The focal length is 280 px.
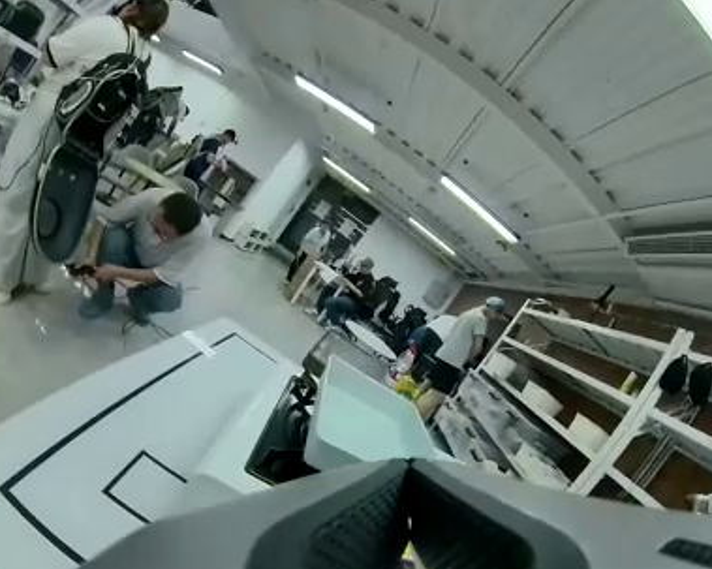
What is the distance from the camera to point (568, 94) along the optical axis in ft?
4.968

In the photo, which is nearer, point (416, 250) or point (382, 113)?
point (382, 113)

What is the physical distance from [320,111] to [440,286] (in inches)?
158.82

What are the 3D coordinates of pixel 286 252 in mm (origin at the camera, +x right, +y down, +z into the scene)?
(-1410, -657, 5803)

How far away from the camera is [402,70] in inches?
101.82

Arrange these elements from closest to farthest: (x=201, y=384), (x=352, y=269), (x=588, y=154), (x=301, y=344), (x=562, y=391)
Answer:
(x=201, y=384)
(x=588, y=154)
(x=562, y=391)
(x=301, y=344)
(x=352, y=269)

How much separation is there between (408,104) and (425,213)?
2557mm

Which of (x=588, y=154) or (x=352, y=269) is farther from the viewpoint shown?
(x=352, y=269)

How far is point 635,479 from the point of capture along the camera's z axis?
1.108 m

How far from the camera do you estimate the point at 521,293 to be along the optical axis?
4.249 metres

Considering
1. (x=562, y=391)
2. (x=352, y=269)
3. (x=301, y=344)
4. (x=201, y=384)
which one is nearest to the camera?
(x=201, y=384)

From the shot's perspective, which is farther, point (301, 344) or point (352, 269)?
point (352, 269)

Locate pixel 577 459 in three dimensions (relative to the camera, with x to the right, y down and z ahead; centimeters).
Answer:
(177.8, 140.0, 159.7)

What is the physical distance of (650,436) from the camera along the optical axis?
121.2 cm

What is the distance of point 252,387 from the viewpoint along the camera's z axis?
1.544ft

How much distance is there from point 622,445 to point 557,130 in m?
2.387

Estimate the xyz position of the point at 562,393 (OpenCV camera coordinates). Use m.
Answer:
(2.073, 1.071, 2.252)

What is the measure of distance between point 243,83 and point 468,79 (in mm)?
4809

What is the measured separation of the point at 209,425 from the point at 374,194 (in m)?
5.534

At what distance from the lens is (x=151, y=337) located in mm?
1673

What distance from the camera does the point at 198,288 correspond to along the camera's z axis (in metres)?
2.807

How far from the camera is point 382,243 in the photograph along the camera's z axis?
18.727ft

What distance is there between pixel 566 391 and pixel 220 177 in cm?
618.0
